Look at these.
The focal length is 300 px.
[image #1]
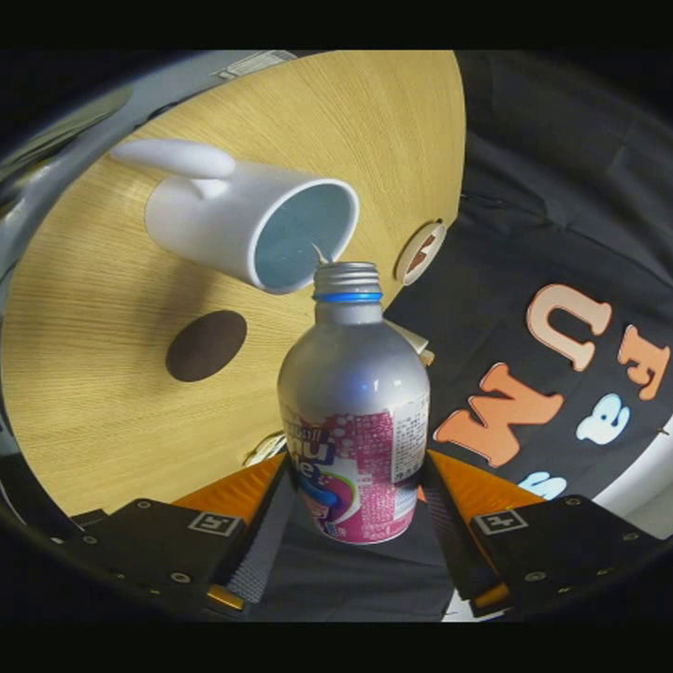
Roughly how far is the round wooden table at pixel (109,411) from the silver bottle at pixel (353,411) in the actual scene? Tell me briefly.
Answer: Roughly 22.7 centimetres.
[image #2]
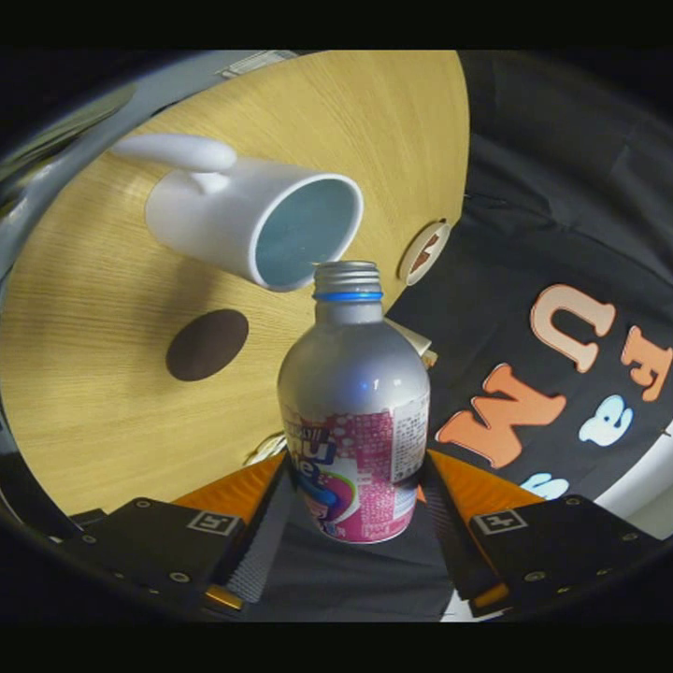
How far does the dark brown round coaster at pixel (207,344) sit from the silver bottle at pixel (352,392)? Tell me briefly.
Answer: About 20.8 centimetres.
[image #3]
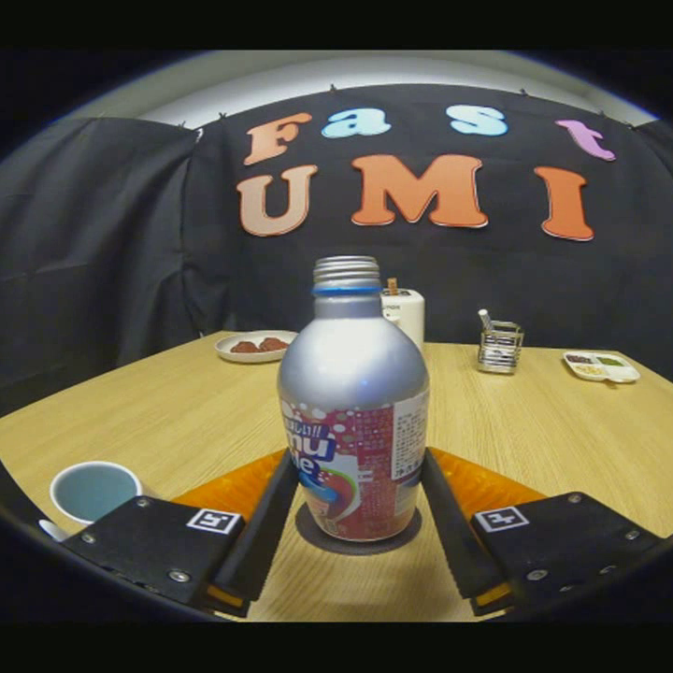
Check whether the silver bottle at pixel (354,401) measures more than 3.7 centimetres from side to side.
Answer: yes
